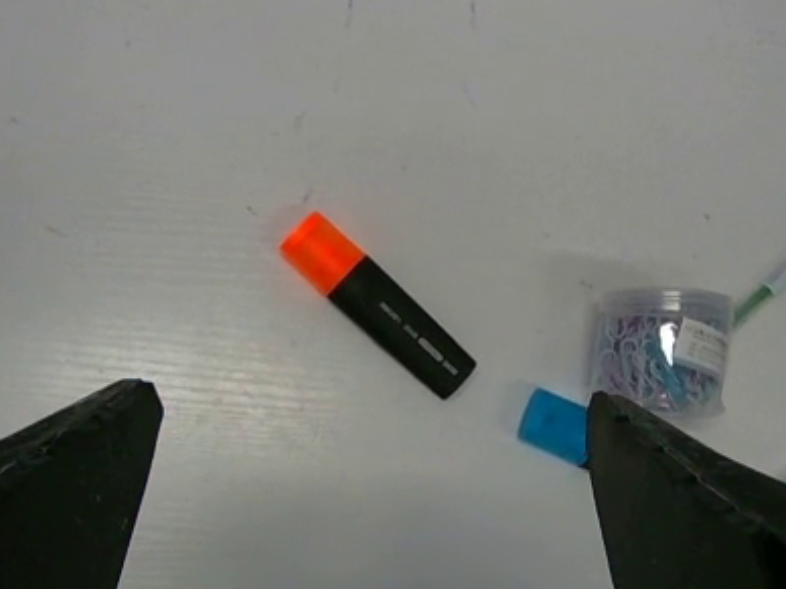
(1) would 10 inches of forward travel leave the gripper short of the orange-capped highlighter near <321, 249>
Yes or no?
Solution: No.
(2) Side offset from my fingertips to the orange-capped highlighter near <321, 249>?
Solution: The left/right gap between the gripper fingers and the orange-capped highlighter near <321, 249> measures 1.2 inches to the left.
